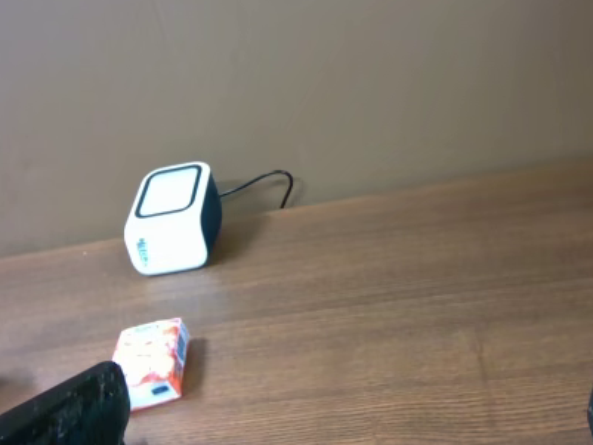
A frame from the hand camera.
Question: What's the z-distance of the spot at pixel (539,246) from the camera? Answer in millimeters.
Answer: Depth: 429 mm.

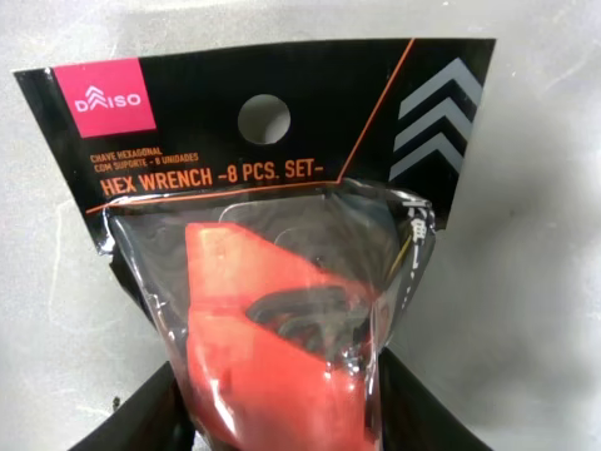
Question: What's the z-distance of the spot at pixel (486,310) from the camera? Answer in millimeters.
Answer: Depth: 99 mm.

